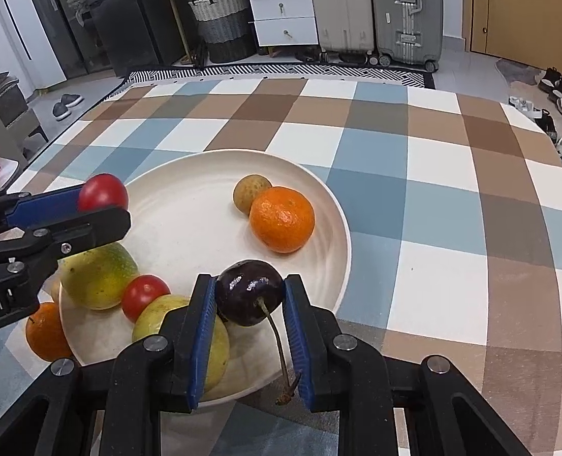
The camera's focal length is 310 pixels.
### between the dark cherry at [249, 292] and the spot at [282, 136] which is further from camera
the spot at [282, 136]

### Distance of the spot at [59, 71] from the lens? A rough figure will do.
248 centimetres

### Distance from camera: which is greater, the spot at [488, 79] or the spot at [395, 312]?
the spot at [488, 79]

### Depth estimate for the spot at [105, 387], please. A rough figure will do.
6 centimetres

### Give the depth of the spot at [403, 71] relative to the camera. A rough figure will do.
164 centimetres

